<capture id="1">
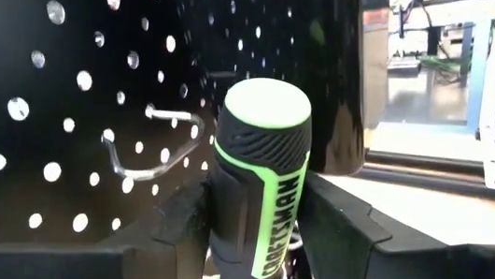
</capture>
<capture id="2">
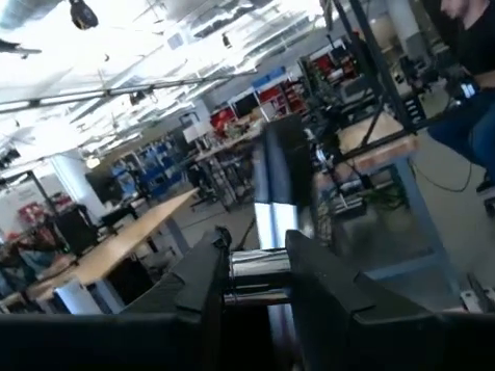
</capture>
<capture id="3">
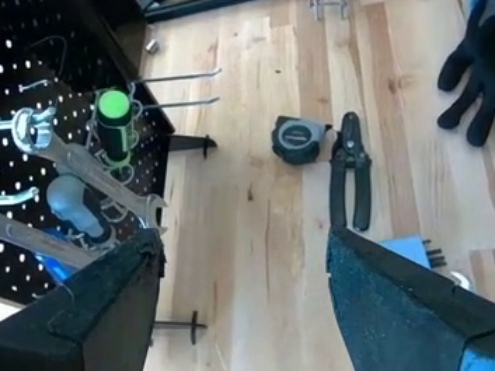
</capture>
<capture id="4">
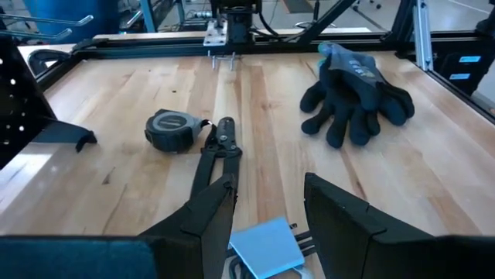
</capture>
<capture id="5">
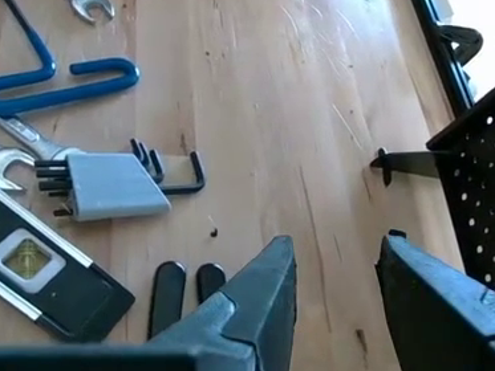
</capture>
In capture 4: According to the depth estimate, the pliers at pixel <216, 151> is 31 cm from the camera.
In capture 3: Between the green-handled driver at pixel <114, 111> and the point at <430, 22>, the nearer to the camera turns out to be the green-handled driver at pixel <114, 111>.
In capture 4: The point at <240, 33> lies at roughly 54 cm from the camera.
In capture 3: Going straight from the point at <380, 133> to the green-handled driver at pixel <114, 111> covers 39 cm.
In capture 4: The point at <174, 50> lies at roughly 56 cm from the camera.
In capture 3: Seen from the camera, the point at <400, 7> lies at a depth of 68 cm.
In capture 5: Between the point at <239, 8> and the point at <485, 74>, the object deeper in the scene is the point at <485, 74>.
